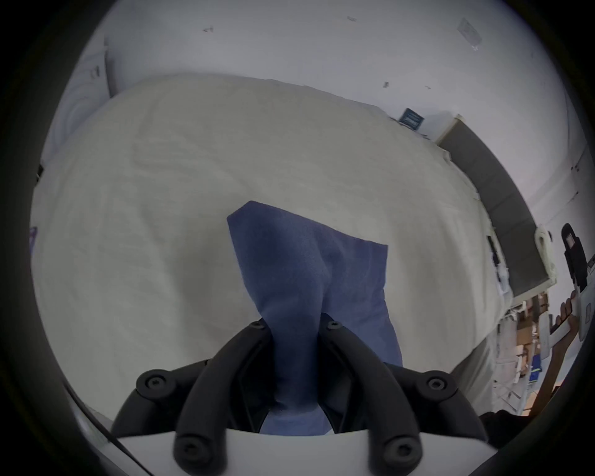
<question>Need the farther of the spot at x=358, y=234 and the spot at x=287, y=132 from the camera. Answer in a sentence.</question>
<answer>That's the spot at x=287, y=132.</answer>
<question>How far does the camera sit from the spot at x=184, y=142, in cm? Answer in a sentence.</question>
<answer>That's 25.7 cm.</answer>
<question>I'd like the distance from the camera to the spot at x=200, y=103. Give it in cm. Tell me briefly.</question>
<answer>Looks like 33.4 cm.</answer>
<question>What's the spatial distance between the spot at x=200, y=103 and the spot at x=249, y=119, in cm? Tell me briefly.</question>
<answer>Roughly 17.6 cm in a straight line.</answer>
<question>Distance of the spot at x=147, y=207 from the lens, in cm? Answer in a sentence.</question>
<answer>The camera is 19.0 cm from the spot at x=147, y=207.</answer>
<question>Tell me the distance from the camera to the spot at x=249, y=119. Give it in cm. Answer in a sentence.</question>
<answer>I'd say 34.1 cm.</answer>
